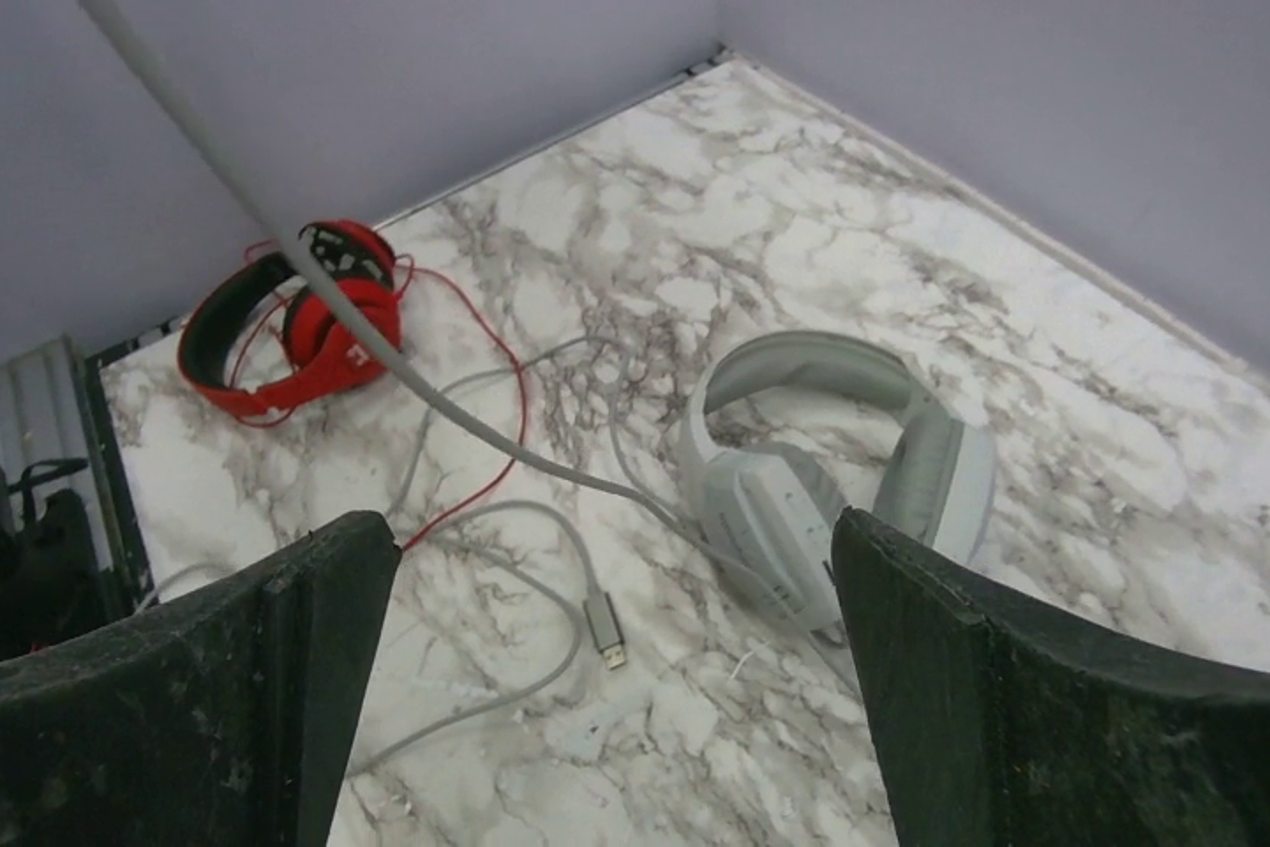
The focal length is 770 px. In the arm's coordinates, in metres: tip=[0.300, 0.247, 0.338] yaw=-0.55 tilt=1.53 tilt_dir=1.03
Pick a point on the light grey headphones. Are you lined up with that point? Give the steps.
Light grey headphones: at (764, 498)
Going straight down, the gripper lands at: (690, 832)
Gap right in the picture: about 0.051 m
Gap up in the picture: about 0.144 m
Picture right, in the arm's axes = (cos(yaw), sin(yaw)) = (cos(-0.55), sin(-0.55)) = (0.853, -0.523)
Picture up, in the arm's axes = (-sin(yaw), cos(yaw)) = (0.523, 0.853)
Move = gap right * picture right + gap up * picture up = 0.051 * (0.853, -0.523) + 0.144 * (0.523, 0.853) = (0.119, 0.096) m
New position = tip + move = (0.300, 0.247) + (0.119, 0.096) = (0.419, 0.343) m
Length of the move = sqrt(0.119^2 + 0.096^2) = 0.153 m
Lined up (within 0.02 m)? 0.153 >= 0.02, so no
